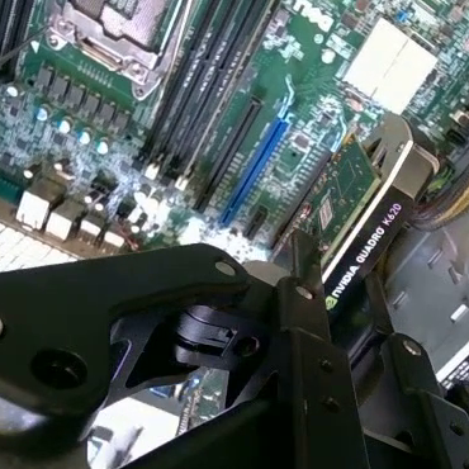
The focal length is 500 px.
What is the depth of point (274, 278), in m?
0.13
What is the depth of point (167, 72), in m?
0.32
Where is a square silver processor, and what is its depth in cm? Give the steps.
Pixel: (128, 31)
Edge pixels: (50, 44), (179, 44)
Apparent size = 179 - 50 = 129 px
Actual size ~ 8.1 cm
Distance from the camera = focal length * actual size / apparent size = 500 * 8.1 / 129 = 31.4 cm
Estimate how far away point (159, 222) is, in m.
0.37
